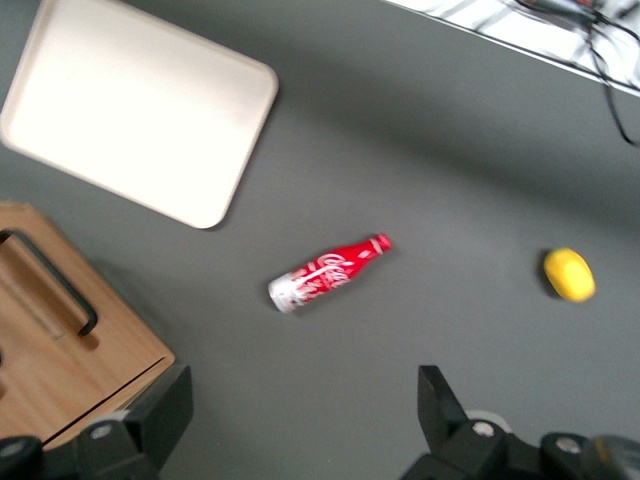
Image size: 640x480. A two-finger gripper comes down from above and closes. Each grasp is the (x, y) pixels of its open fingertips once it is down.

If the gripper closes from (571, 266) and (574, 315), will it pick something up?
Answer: No

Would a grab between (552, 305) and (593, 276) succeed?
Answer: Yes

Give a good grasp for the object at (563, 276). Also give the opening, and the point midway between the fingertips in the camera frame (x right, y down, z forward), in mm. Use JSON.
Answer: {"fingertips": [[541, 284], [585, 259]], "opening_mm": 78, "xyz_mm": [370, 49, 591]}

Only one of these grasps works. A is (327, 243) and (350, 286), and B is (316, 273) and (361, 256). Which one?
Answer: A

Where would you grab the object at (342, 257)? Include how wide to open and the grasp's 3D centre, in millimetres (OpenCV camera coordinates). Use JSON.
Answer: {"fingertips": [[320, 248], [341, 289]], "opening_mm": 71, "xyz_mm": [10, 44, 596]}

